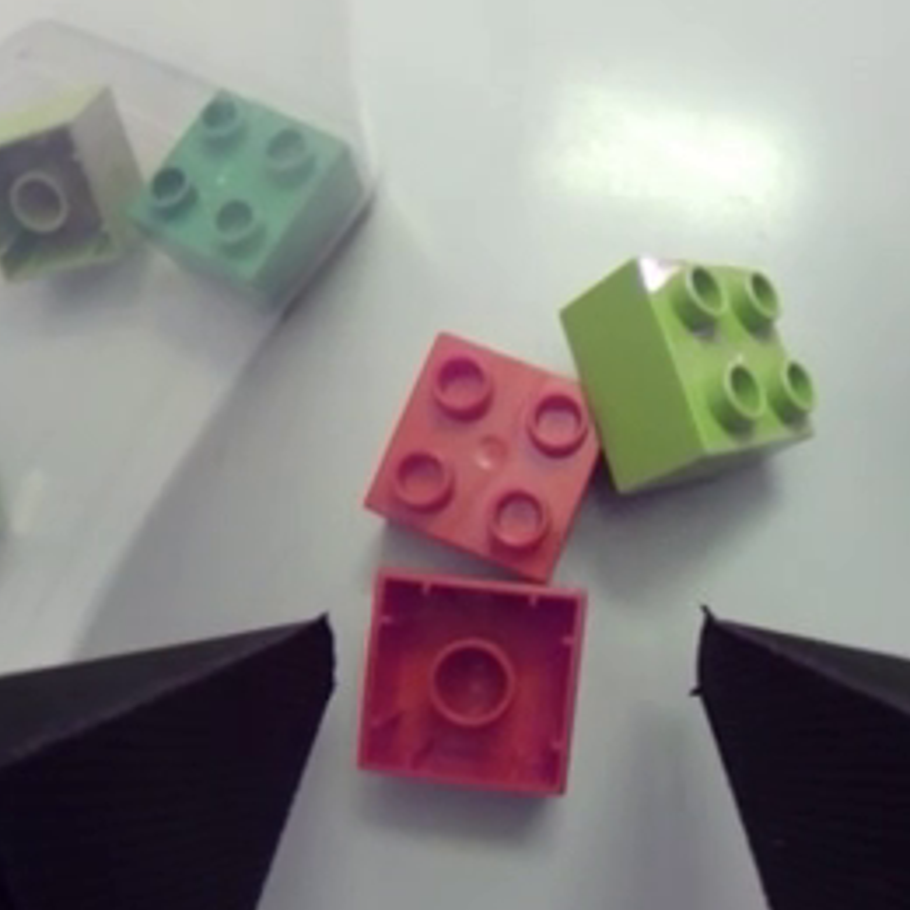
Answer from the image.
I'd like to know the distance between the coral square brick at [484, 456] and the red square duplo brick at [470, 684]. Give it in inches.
1.4 inches

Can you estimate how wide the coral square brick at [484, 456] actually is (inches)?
1.3 inches

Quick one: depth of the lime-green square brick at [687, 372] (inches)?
4.4 inches

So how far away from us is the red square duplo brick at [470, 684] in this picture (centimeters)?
11.9 centimeters

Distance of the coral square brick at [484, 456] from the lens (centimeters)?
12.4 centimeters

